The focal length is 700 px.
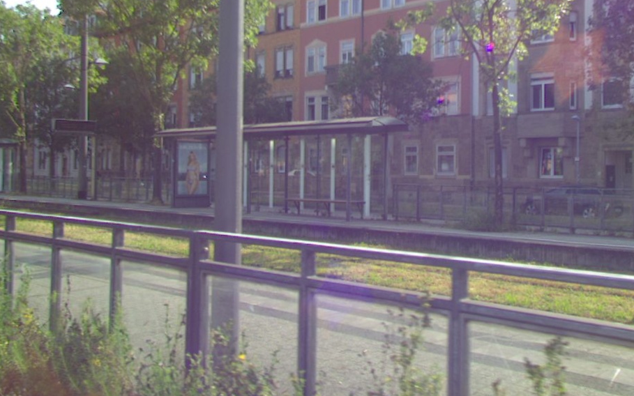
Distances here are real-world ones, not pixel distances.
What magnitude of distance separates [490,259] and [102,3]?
812 inches

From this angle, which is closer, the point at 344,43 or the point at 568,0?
the point at 568,0

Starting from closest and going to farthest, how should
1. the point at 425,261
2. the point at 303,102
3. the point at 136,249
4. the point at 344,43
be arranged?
the point at 425,261 < the point at 136,249 < the point at 344,43 < the point at 303,102

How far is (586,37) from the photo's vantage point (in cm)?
2273

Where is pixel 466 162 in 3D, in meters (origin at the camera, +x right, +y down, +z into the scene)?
(8.83, -2.03, 40.21)

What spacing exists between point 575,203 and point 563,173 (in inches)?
1082

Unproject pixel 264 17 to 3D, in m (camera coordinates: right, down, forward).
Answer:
(-2.00, -6.80, 26.73)

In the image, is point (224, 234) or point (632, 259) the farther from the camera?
point (224, 234)

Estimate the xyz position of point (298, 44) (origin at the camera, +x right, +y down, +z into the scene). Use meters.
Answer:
(-1.32, -10.91, 50.75)

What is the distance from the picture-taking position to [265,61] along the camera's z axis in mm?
53482

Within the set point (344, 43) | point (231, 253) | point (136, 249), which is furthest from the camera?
point (344, 43)

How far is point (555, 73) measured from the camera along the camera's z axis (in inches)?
1372

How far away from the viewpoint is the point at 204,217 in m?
19.7

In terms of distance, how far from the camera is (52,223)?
71.0ft

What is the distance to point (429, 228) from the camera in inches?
656

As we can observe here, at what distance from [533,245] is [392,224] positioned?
19.8ft

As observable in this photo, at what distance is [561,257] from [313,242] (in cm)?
559

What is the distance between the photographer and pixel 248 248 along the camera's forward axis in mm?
14497

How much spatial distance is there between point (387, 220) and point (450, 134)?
23762 millimetres

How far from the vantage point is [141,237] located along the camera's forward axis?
667 inches

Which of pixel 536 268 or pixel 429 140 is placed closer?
pixel 536 268

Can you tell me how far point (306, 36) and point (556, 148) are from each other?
2129 centimetres

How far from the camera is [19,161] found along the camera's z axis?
111 ft
